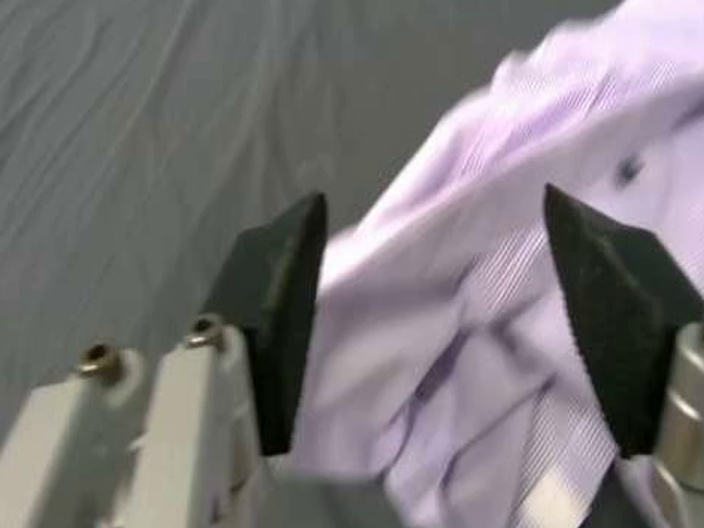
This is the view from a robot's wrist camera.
the spot at column 188, row 169 depth value (cm):
43.4
d(the spot at column 460, row 45, the spot at column 318, row 169) (cm):
16.3
camera range to the spot at column 482, row 46 (cm):
43.2
the spot at column 188, row 169 to the spot at column 482, row 46 dist (cm):
27.6
